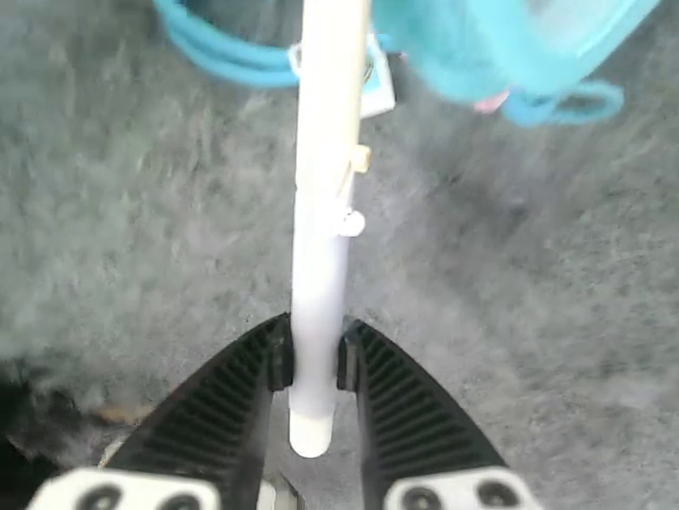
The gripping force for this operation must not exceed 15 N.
Now find how far point [21, 419] is from the point located at [324, 211].
Answer:
Roughly 21.5 centimetres.
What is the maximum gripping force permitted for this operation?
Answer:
The maximum permitted gripping force is 15 N.
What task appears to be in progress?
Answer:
The gripper appears to be grasping or handling a long white rod.
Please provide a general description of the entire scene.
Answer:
Two black, ridged gripper jaws are positioned on either side of a long, pale rod with small protrusions. Light blue items, including a looped cord-like piece, lie near the top of the view. The background is a mottled grey surface, and parts of the image are blurred and brightly lit.
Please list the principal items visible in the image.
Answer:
Gripper jaws, white rod, light blue items, grey surface.
